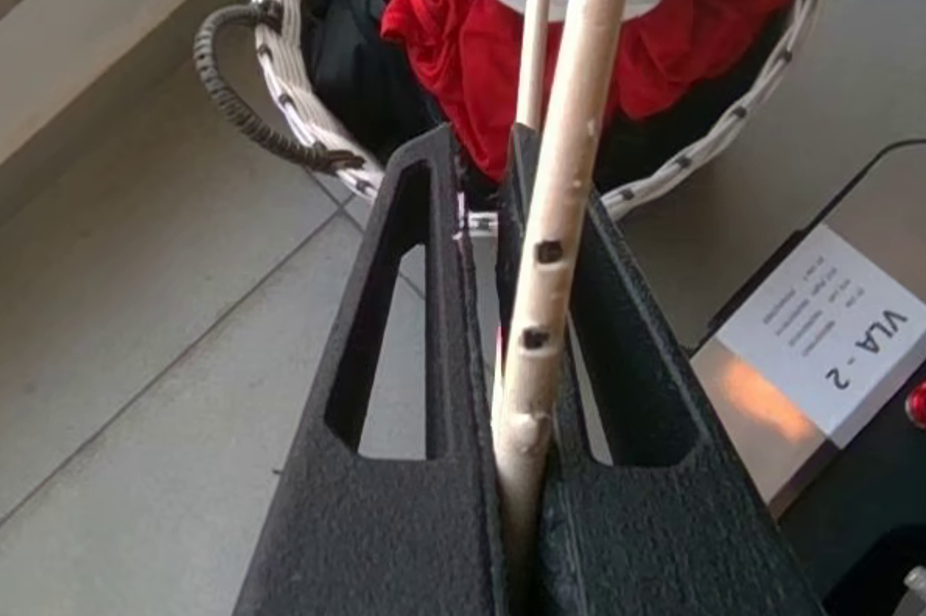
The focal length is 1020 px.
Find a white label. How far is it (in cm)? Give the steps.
Location: (834, 332)
Endpoints: (769, 276), (896, 388)
Span in the image = sqrt((896 - 769)^2 + (388 - 276)^2) = 169 px
Real span ≈ 10.3 cm
Distance from the camera = focal length * real span / span in the image = 1020 * 10.3 / 169 = 62.2 cm
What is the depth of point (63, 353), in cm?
103.4
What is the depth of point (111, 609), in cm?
94.7
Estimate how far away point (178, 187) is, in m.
1.062
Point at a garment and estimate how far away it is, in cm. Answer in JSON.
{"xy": [447, 21], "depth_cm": 67.0}
